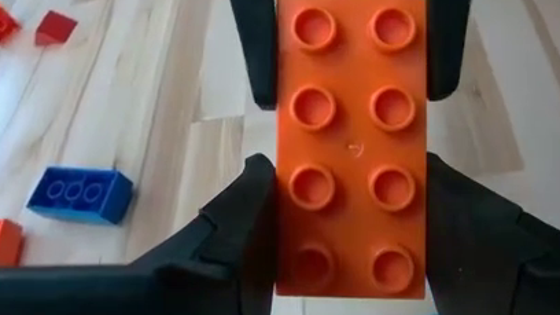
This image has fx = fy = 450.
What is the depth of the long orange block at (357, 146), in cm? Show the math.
Physical size ≈ 3.1 cm
Edge pixels: (277, 146), (424, 146)
Size in pixels = 424 - 277 = 147 px
Distance from the camera = focal length * physical size / size in pixels = 450 * 3.1 / 147 = 9.5 cm
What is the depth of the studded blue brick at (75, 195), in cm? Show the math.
Physical size ≈ 7.0 cm
Edge pixels: (34, 193), (131, 198)
Size in pixels = sqrt((131 - 34)^2 + (198 - 193)^2) = 97 px
Distance from the camera = focal length * physical size / size in pixels = 450 * 7.0 / 97 = 32.5 cm
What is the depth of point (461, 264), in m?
0.075
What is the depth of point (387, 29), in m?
0.095
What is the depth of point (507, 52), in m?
0.305
